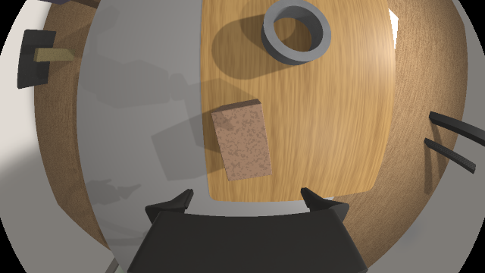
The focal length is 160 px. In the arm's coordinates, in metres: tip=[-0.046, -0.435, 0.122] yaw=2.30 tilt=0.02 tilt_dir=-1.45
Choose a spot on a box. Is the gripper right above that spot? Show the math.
Box: at (242, 139)
Where the gripper would land: (247, 153)
Gap right in the picture ≈ -0.005 m
Gap up in the picture ≈ 0.020 m
Picture right, in the arm's axes = (cos(yaw), sin(yaw)) = (cos(2.30), sin(2.30)) = (-0.666, 0.746)
Picture up, in the arm's axes = (-sin(yaw), cos(yaw)) = (-0.746, -0.666)
Move = gap right × picture right + gap up × picture up = -0.005 × (-0.666, 0.746) + 0.020 × (-0.746, -0.666) = (-0.012, -0.017) m
New position = tip + move = (-0.046, -0.435) + (-0.012, -0.017) = (-0.058, -0.452) m
Length of the move = √((-0.012)² + (-0.017)²) = 0.021 m
Lined up (within 0.02 m)? 0.021 ≥ 0.02, so no
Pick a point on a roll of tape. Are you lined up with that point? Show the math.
Roll of tape: at (306, 17)
Where the gripper would land: (247, 153)
Gap right in the picture ≈ 0.100 m
Gap up in the picture ≈ 0.205 m
Picture right, in the arm's axes = (cos(yaw), sin(yaw)) = (cos(2.30), sin(2.30)) = (-0.666, 0.746)
Picture up, in the arm's axes = (-sin(yaw), cos(yaw)) = (-0.746, -0.666)
Move = gap right × picture right + gap up × picture up = 0.100 × (-0.666, 0.746) + 0.205 × (-0.746, -0.666) = (-0.220, -0.062) m
New position = tip + move = (-0.046, -0.435) + (-0.220, -0.062) = (-0.266, -0.497) m
Length of the move = √((-0.220)² + (-0.062)²) = 0.229 m
Lined up (within 0.02 m)? 0.229 ≥ 0.02, so no
